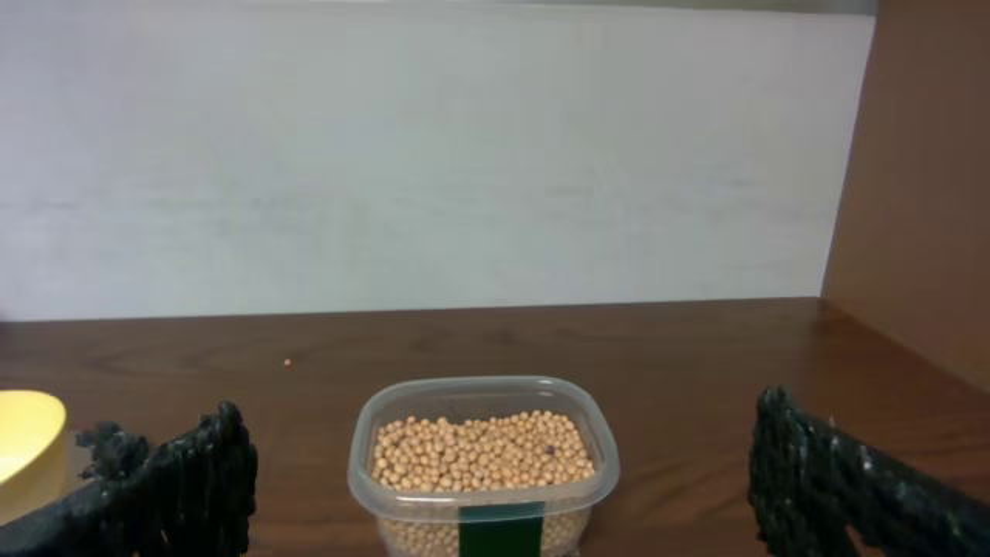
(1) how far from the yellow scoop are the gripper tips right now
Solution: 36.3 cm
